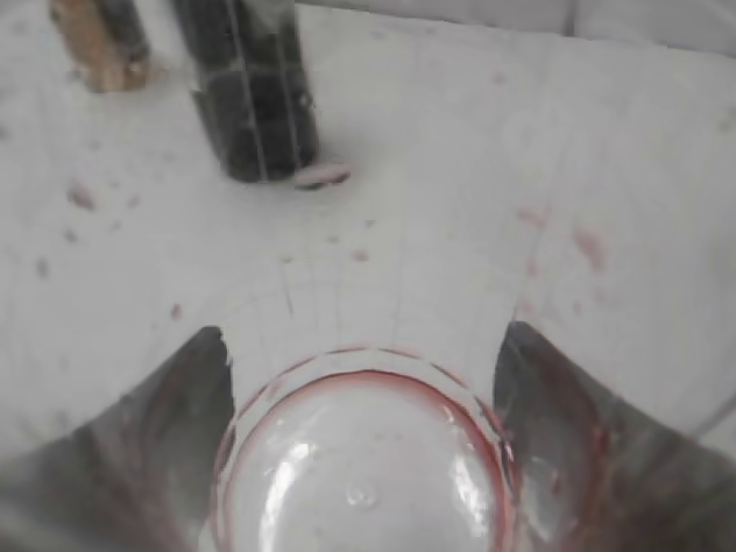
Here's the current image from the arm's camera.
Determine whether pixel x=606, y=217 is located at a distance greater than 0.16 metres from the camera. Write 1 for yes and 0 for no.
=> 1
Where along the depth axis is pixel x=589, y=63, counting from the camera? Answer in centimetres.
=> 34.7 centimetres
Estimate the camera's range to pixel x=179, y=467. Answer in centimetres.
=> 9.2 centimetres
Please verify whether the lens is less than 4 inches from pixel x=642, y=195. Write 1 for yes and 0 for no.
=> 0
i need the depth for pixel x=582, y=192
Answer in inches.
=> 10.4 inches
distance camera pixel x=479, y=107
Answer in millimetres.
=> 320 millimetres
